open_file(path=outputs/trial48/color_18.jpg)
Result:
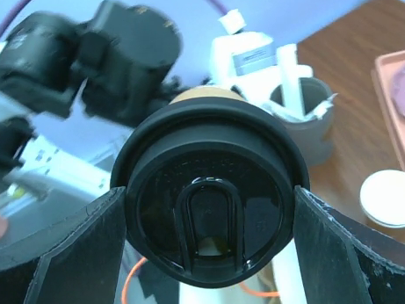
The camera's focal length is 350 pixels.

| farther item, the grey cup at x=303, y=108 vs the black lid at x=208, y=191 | The grey cup. |
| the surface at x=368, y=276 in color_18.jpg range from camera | 6.6 centimeters. |
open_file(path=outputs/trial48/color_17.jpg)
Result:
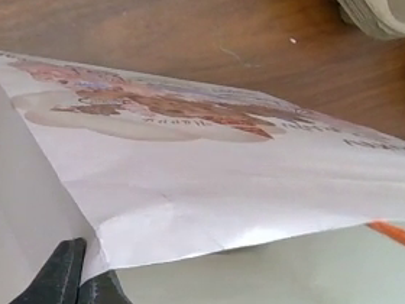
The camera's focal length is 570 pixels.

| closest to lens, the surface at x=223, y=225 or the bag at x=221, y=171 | The surface at x=223, y=225. |
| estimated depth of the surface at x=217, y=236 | 13.2 centimeters. |
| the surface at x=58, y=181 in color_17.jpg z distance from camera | 15.3 centimeters. |
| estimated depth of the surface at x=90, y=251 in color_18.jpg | 9.3 centimeters. |
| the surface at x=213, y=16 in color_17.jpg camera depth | 45.0 centimeters. |
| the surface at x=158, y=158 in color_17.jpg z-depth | 17.6 centimeters. |
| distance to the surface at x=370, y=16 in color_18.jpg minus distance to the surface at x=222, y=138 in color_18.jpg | 73.4 centimeters. |
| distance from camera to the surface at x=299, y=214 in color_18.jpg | 12.2 centimeters. |
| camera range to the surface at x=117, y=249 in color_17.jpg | 11.9 centimeters. |
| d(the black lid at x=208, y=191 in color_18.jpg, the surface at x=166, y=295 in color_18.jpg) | 58.1 centimeters. |
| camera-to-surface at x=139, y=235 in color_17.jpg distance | 12.5 centimeters. |
